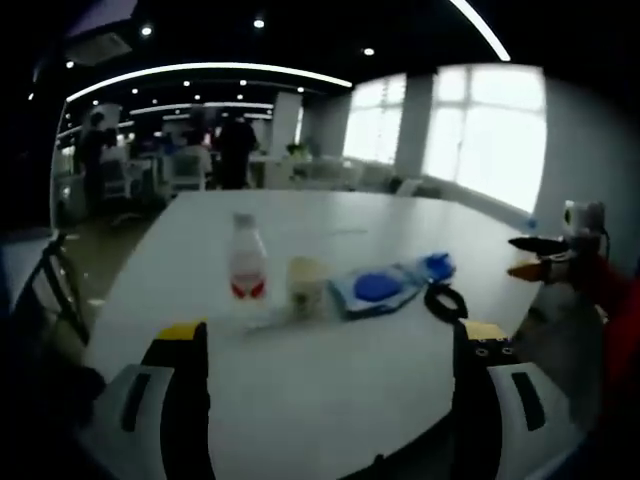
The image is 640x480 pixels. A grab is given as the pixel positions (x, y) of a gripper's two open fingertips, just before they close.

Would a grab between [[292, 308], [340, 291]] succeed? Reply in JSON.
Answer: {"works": false, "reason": "slips"}

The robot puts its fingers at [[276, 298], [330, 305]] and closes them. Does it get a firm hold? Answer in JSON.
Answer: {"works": false, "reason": "slips"}

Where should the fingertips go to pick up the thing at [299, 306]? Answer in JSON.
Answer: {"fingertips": [[281, 280], [329, 286]]}

